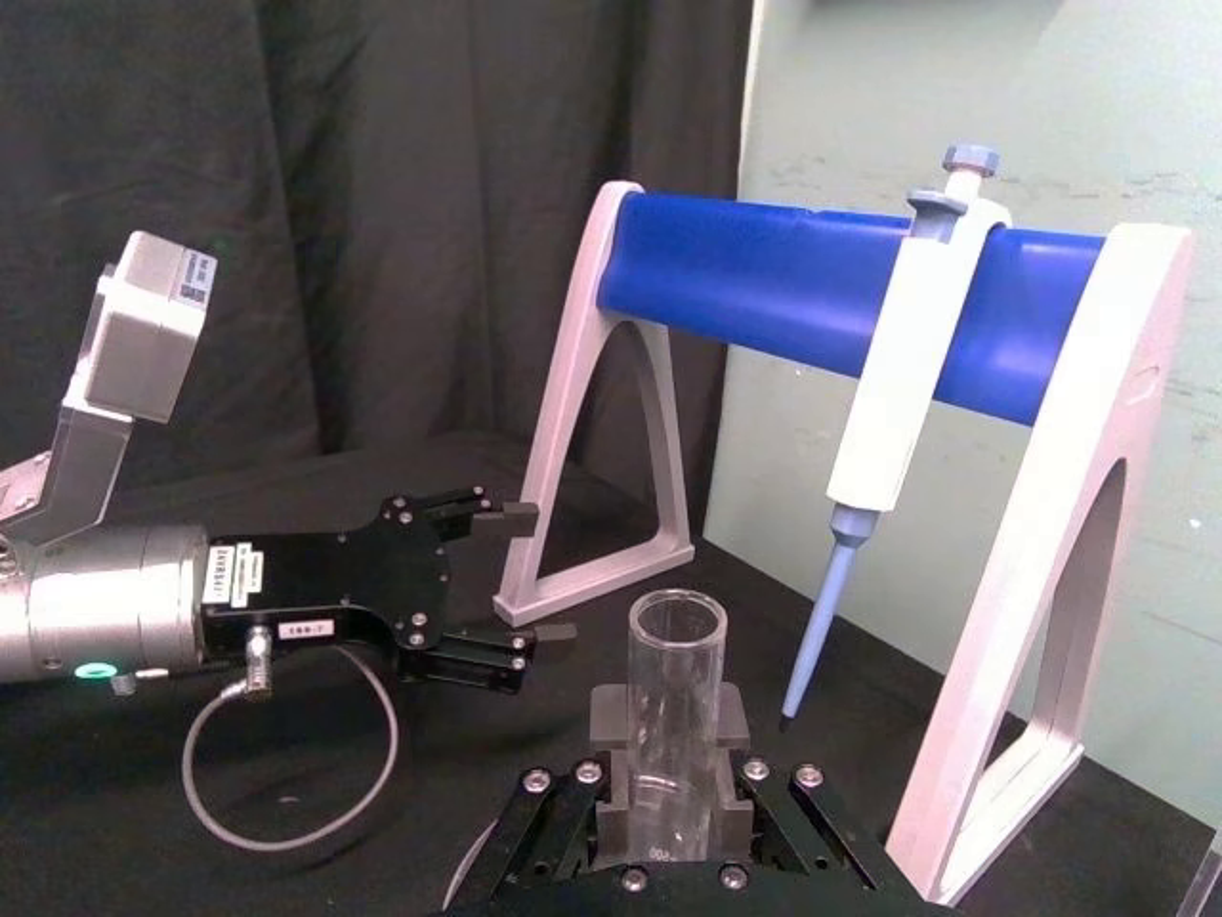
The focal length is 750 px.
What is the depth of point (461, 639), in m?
0.317
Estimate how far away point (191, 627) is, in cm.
28.8
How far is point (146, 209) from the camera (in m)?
0.593
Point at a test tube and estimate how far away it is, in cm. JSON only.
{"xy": [676, 625], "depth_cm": 14.2}
